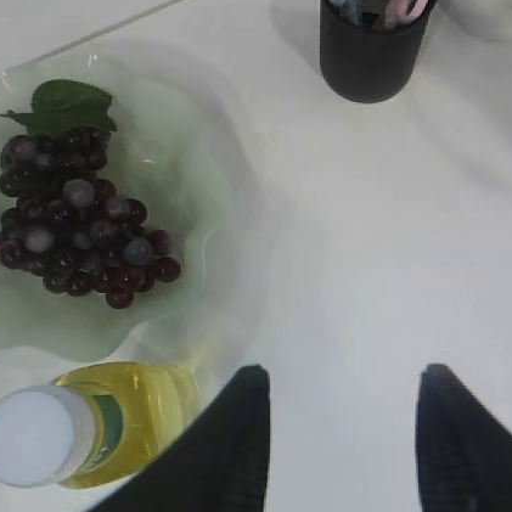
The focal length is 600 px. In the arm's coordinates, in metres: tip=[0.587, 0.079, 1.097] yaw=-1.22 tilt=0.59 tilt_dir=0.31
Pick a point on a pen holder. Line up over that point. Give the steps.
Pen holder: at (366, 65)
Spot straight below the gripper: (323, 388)
Gap right in the image ~ 0.027 m
Gap up in the image ~ 0.234 m
Image right, in the arm's axes = (cos(yaw), sin(yaw)) = (cos(-1.22), sin(-1.22)) = (0.344, -0.939)
Image up, in the arm's axes = (-sin(yaw), cos(yaw)) = (0.939, 0.344)
Move = gap right * image right + gap up * image up = 0.027 * (0.344, -0.939) + 0.234 * (0.939, 0.344) = (0.229, 0.055) m
Target = tip + move = (0.587, 0.079) + (0.229, 0.055) = (0.816, 0.134) m
Distance to move = sqrt(0.229**2 + 0.055**2) = 0.236 m
Lined up before moving (within 0.02 m)? 0.236 >= 0.02, so no
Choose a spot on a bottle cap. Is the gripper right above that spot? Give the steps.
Bottle cap: at (37, 438)
Spot straight below the gripper: (323, 388)
Gap right in the image ~ -0.117 m
Gap up in the image ~ -0.018 m
Image right, in the arm's axes = (cos(yaw), sin(yaw)) = (cos(-1.22), sin(-1.22)) = (0.344, -0.939)
Image up, in the arm's axes = (-sin(yaw), cos(yaw)) = (0.939, 0.344)
Move = gap right * image right + gap up * image up = -0.117 * (0.344, -0.939) + (-0.018) * (0.939, 0.344) = (-0.057, 0.104) m
Target = tip + move = (0.587, 0.079) + (-0.057, 0.104) = (0.530, 0.183) m
Distance to move = sqrt((-0.057)**2 + 0.104**2) = 0.119 m
Lined up (within 0.02 m)? 0.119 >= 0.02, so no
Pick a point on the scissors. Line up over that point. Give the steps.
Scissors: at (408, 4)
Spot straight below the gripper: (323, 388)
Gap right in the image ~ 0.051 m
Gap up in the image ~ 0.255 m
Image right, in the arm's axes = (cos(yaw), sin(yaw)) = (cos(-1.22), sin(-1.22)) = (0.344, -0.939)
Image up, in the arm's axes = (-sin(yaw), cos(yaw)) = (0.939, 0.344)
Move = gap right * image right + gap up * image up = 0.051 * (0.344, -0.939) + 0.255 * (0.939, 0.344) = (0.257, 0.040) m
Target = tip + move = (0.587, 0.079) + (0.257, 0.040) = (0.844, 0.119) m
Distance to move = sqrt(0.257**2 + 0.040**2) = 0.260 m
Lined up before moving (within 0.02 m)? 0.260 >= 0.02, so no
